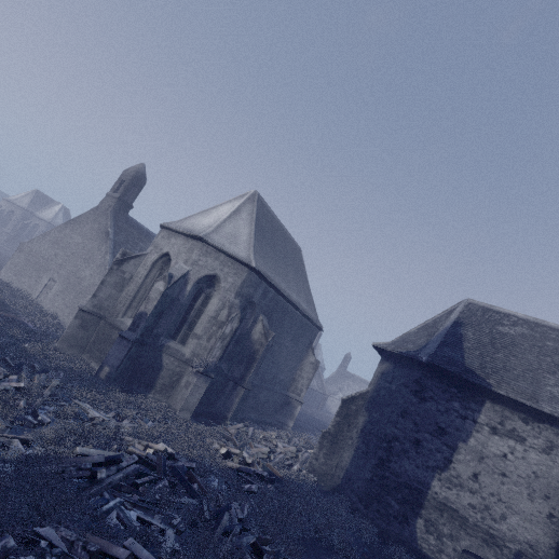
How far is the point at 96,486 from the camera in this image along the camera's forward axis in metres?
7.39

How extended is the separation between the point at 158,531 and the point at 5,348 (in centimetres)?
998

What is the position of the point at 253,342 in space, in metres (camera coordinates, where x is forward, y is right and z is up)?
(18.42, -1.35, -3.41)

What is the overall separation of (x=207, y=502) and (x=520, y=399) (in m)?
11.3

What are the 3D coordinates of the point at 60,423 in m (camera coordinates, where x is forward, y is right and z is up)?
(9.20, -5.60, -3.75)

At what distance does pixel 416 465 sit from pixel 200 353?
1032cm

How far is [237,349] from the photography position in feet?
59.7

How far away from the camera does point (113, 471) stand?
26.5 feet

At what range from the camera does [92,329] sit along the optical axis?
16.6 metres

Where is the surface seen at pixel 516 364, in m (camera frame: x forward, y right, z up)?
(13.58, 9.95, -3.56)

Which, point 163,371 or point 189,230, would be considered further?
point 189,230

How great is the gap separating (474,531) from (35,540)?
43.4 feet

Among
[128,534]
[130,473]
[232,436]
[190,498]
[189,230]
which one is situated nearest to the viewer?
[128,534]

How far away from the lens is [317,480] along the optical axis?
52.6 feet

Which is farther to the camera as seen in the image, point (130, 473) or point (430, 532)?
point (430, 532)

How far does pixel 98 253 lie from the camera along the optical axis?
25.3m

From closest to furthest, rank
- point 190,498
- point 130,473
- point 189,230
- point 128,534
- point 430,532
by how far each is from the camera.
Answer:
point 128,534 → point 130,473 → point 190,498 → point 430,532 → point 189,230

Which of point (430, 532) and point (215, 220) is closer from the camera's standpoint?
point (430, 532)

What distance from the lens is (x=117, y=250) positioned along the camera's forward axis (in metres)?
26.1

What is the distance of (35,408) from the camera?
379 inches

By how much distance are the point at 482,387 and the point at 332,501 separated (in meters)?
7.51

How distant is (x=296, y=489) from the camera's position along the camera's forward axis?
1246 cm

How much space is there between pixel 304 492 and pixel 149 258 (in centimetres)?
1255
